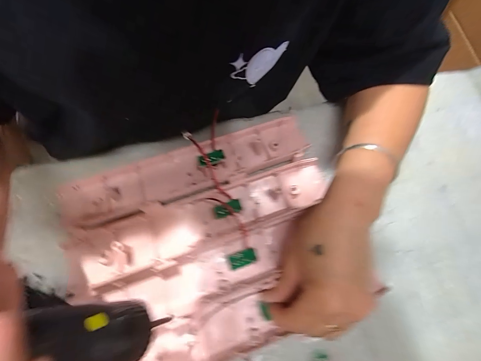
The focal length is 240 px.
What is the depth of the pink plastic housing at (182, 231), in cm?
25.1
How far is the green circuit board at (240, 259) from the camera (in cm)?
24.1
